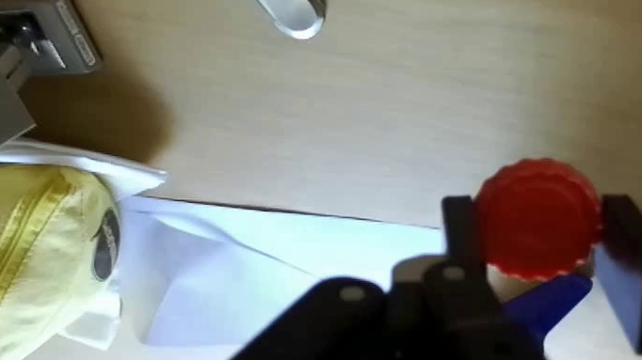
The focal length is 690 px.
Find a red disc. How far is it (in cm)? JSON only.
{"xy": [536, 200], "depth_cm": 16.1}
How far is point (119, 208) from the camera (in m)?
0.36
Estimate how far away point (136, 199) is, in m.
0.36
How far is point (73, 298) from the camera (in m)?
0.35
